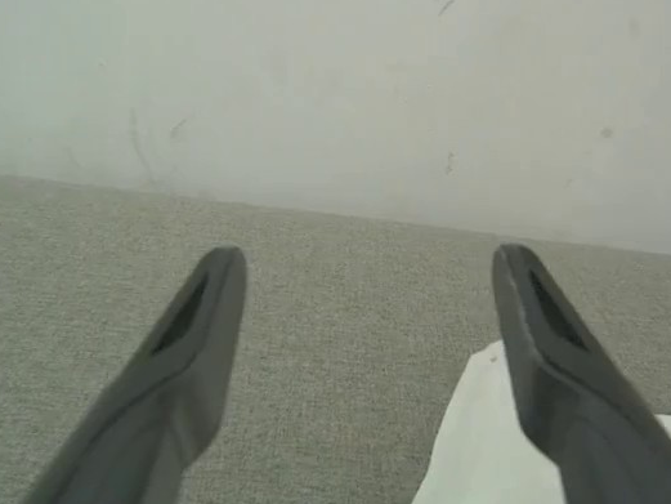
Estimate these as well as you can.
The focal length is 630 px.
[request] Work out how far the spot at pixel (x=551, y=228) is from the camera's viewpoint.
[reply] ~0.569 m
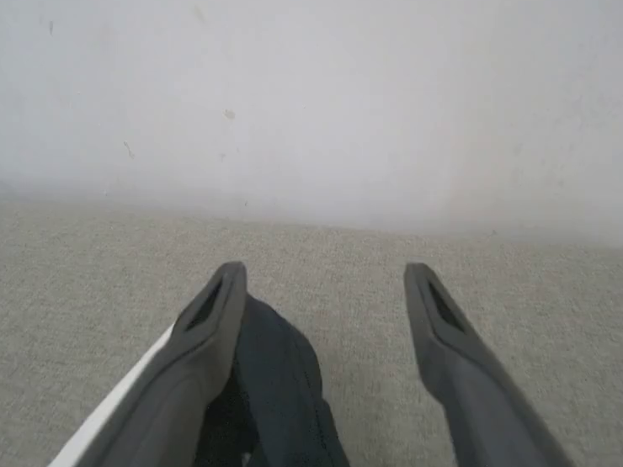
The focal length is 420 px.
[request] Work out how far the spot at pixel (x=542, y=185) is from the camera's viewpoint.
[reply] ~0.390 m
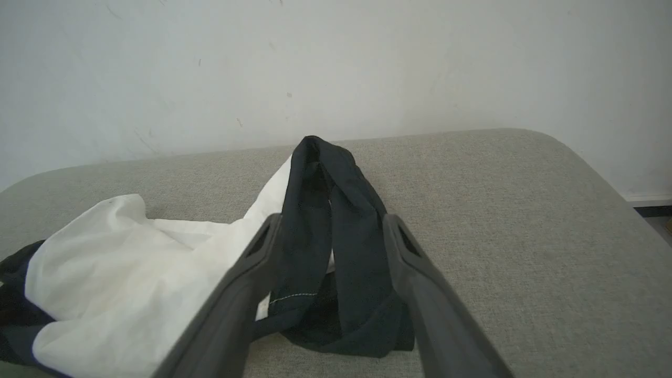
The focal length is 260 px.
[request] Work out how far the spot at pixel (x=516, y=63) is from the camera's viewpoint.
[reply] ~0.433 m
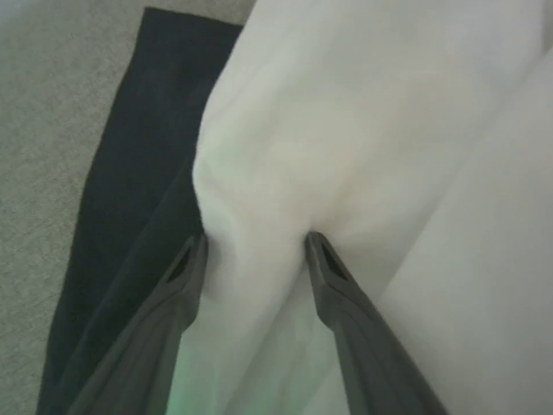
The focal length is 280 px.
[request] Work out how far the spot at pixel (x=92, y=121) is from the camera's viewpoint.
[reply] ~0.150 m
